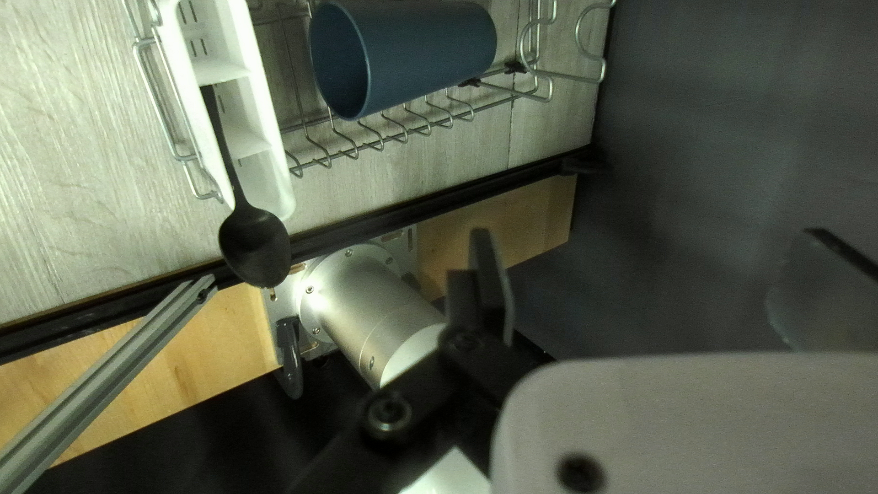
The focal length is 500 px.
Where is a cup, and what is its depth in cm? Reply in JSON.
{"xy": [404, 48], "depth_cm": 37.5}
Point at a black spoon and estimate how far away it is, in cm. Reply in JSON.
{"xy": [253, 243], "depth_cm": 29.9}
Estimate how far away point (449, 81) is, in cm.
43.0
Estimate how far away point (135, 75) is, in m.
0.36
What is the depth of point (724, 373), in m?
0.08
